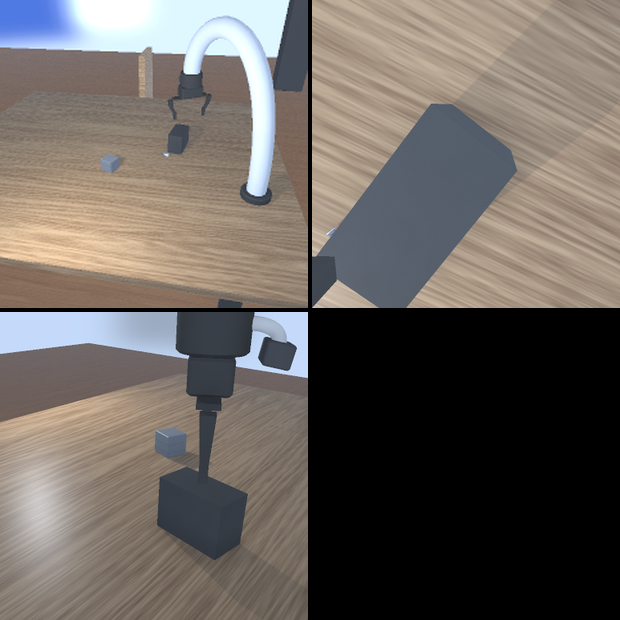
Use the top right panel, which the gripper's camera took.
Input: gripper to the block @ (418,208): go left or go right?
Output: Left
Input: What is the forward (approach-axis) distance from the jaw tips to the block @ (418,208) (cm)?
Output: 4.8 centimetres
